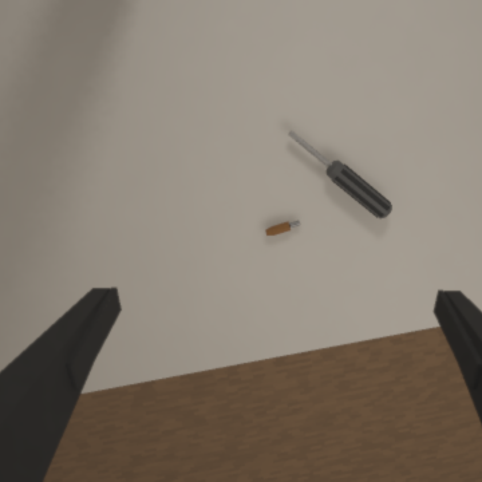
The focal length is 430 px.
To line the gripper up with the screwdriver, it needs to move 6.5 centimetres to the right.
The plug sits 29.4 centimetres from the gripper's fingertips.
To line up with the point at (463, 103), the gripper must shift right.
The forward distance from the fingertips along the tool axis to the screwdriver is 27.6 centimetres.
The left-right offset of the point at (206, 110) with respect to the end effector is 7.1 centimetres to the left.
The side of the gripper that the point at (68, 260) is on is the left.
